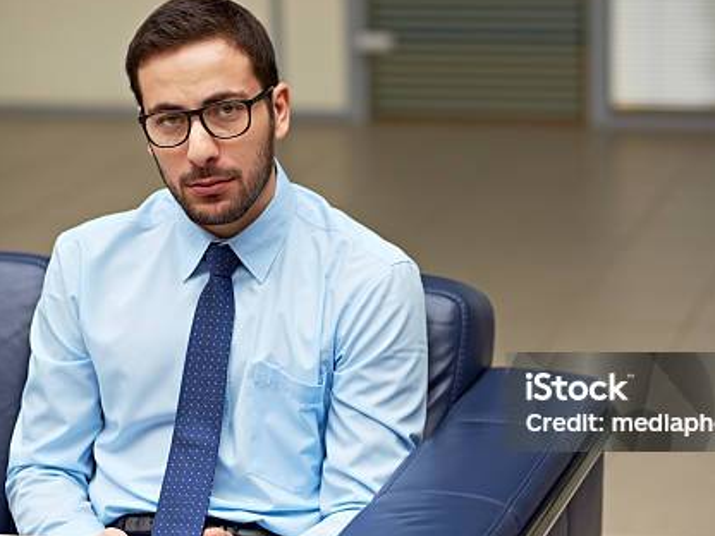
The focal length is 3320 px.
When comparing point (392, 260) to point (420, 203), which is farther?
point (420, 203)

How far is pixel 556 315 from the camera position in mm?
9667

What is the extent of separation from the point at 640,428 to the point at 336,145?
9.51m

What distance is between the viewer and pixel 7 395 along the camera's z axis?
493 cm

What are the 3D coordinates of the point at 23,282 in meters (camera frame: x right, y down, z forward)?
(-0.50, 0.02, 4.99)

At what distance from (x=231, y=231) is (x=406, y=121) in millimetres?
10606

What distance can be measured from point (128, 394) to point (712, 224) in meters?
7.15

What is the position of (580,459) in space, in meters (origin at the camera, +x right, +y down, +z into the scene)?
(0.32, 0.27, 4.74)

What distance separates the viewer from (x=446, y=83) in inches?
594

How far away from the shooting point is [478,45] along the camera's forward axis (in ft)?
49.0

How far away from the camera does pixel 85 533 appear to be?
4522 millimetres

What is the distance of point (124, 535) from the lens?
4.43 metres

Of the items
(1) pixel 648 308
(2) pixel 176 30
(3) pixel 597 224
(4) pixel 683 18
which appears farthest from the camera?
(4) pixel 683 18

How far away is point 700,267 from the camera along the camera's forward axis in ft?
34.7

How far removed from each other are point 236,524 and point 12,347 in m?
0.56

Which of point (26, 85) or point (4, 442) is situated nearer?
point (4, 442)

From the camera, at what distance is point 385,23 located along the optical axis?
15.1m

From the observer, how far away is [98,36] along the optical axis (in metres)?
15.4

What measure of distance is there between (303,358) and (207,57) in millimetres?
432

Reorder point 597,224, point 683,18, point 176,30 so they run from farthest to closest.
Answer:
point 683,18
point 597,224
point 176,30

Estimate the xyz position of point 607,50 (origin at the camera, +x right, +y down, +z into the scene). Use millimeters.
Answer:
(1111, -966, 14719)

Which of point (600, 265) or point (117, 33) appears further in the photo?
point (117, 33)

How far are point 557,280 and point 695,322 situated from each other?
0.95m
